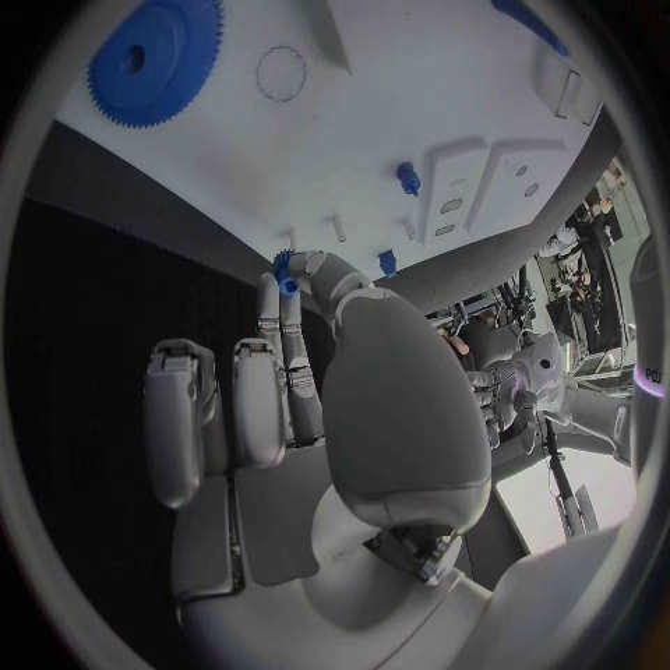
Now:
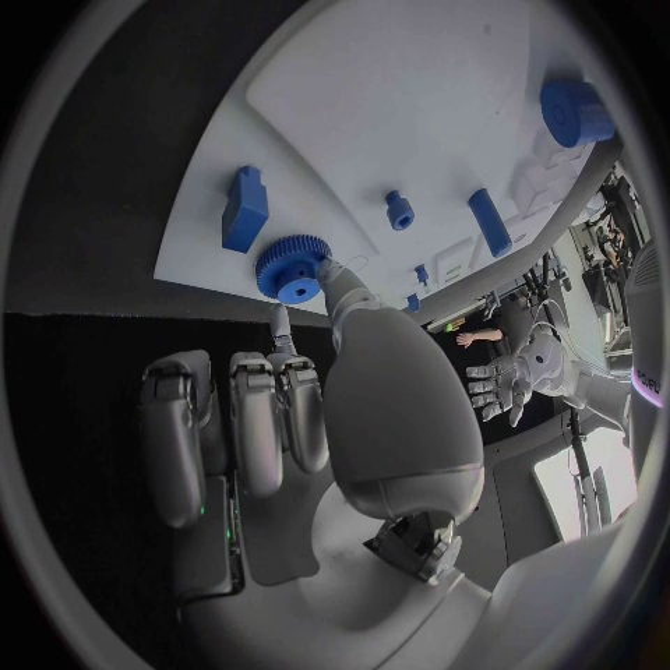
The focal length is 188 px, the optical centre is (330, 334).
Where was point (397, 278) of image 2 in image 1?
[365, 181]
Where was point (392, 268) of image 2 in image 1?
[359, 139]
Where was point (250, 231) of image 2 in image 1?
moved
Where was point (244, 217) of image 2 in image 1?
moved
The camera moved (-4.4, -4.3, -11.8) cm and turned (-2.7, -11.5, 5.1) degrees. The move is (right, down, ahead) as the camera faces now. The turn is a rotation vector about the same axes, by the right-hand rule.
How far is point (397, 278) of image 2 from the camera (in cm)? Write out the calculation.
Match in image 1: (365, 181)
Lens distortion: too large to triangulate
Depth: about 22.9 cm
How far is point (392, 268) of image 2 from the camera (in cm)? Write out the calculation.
Match in image 1: (359, 139)
Lens distortion: too large to triangulate
Depth: about 20.0 cm
